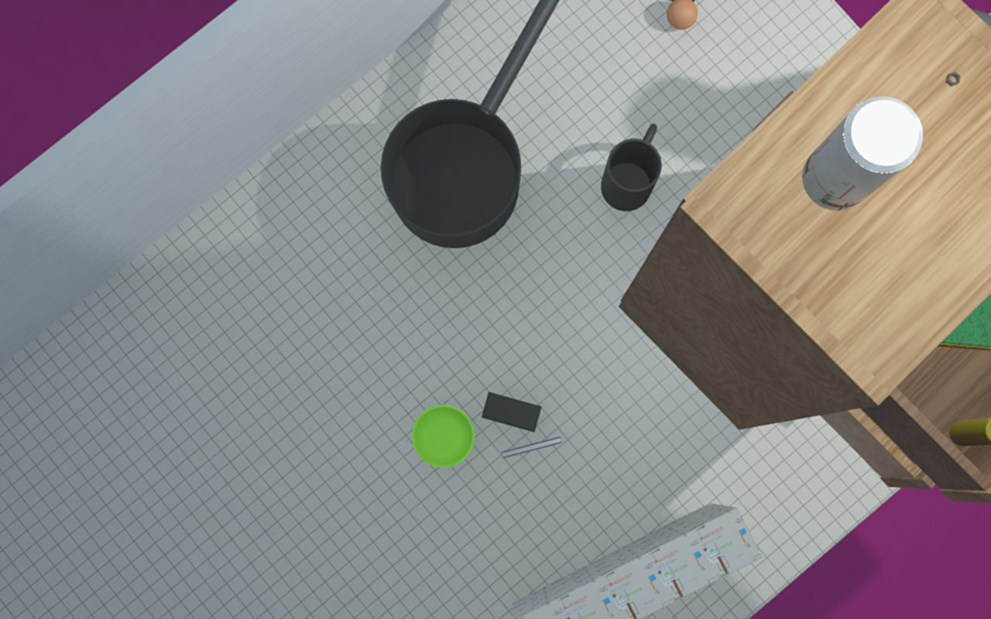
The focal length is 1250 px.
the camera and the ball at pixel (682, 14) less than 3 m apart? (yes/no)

yes

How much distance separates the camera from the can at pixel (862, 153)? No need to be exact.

Seen from the camera, the can at pixel (862, 153) lies at a depth of 0.8 m.

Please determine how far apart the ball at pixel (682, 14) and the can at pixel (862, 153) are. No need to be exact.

The ball at pixel (682, 14) and the can at pixel (862, 153) are 0.8 m apart.

